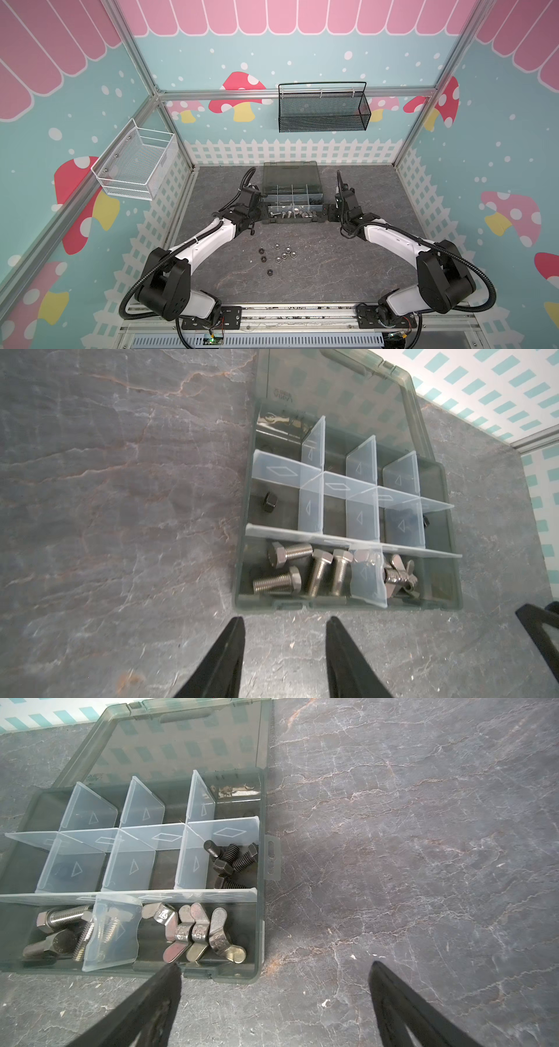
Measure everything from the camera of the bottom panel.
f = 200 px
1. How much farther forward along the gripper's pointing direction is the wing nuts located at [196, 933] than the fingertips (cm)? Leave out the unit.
8.4
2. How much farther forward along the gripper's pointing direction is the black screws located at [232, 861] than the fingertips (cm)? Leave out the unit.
13.8
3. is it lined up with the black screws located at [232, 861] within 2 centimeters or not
nope
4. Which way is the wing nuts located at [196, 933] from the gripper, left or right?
left
